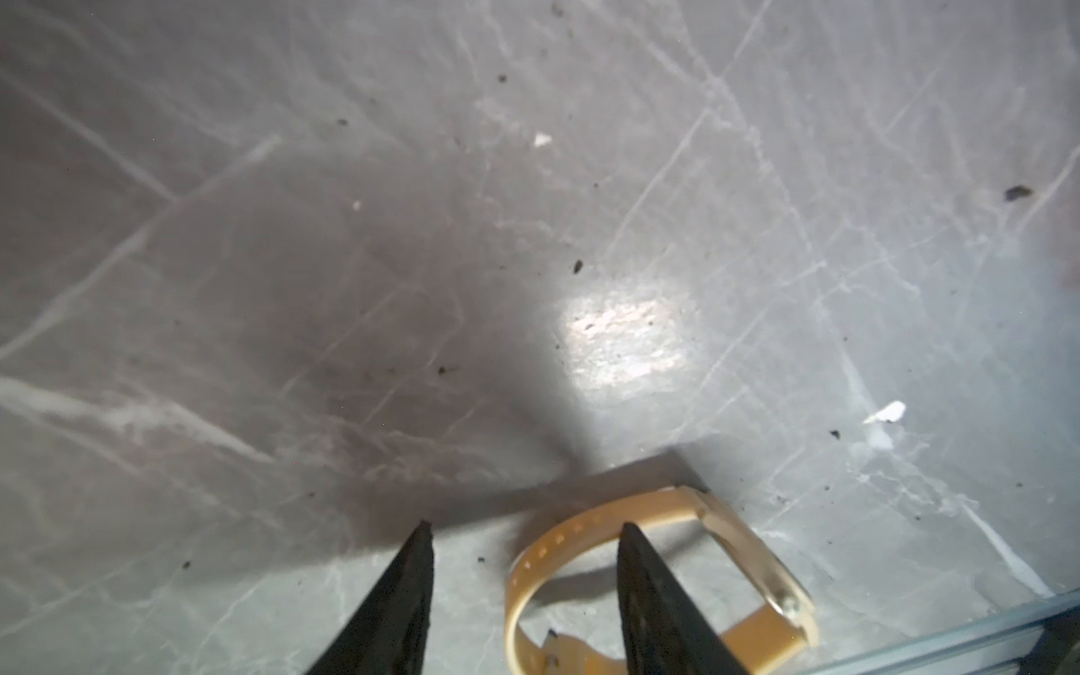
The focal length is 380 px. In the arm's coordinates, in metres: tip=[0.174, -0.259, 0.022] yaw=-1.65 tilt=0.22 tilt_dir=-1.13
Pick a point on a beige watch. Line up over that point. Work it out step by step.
Beige watch: pixel (680, 502)
Going straight down, the gripper lands at: (522, 515)
Gap right in the image ≈ 0.043 m
Gap up in the image ≈ 0.003 m
Image right, in the arm's axes = (cos(yaw), sin(yaw)) = (cos(-1.65), sin(-1.65)) = (-0.079, -0.997)
Image up, in the arm's axes = (-sin(yaw), cos(yaw)) = (0.997, -0.079)
Move = gap right × image right + gap up × image up = 0.043 × (-0.079, -0.997) + 0.003 × (0.997, -0.079) = (0.000, -0.043) m
Goal = tip + move = (0.174, -0.259) + (0.000, -0.043) = (0.174, -0.302) m
Length of the move = √(0.000² + (-0.043)²) = 0.043 m
Lined up to begin with (within 0.02 m)? 0.043 ≥ 0.02, so no
